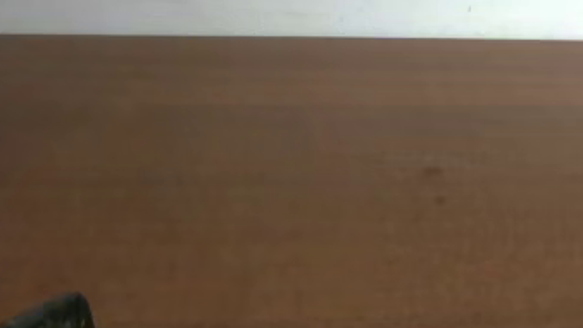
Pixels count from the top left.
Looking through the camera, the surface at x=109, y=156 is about 0.443 m away.
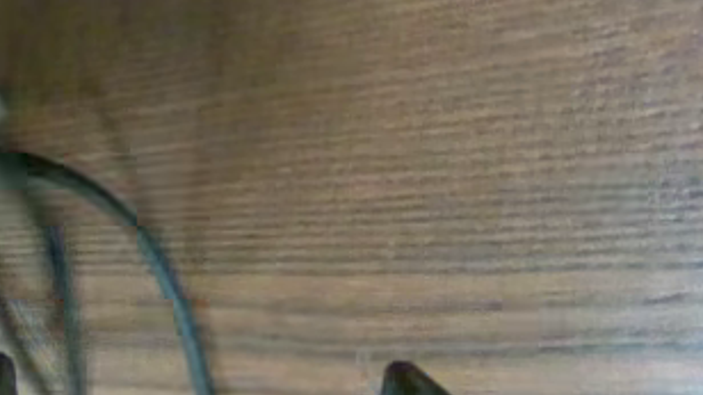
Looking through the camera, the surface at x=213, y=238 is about 0.164 m away.
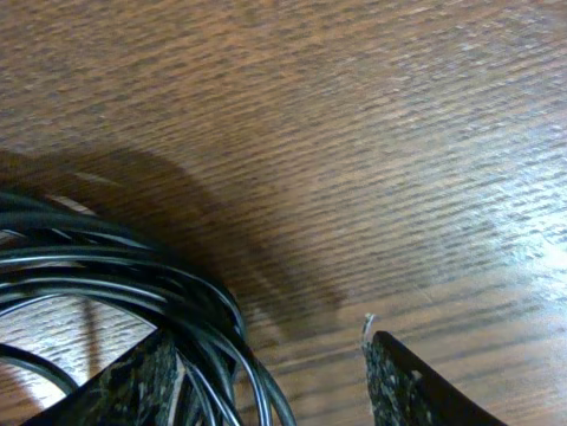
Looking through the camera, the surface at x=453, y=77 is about 0.087 m away.
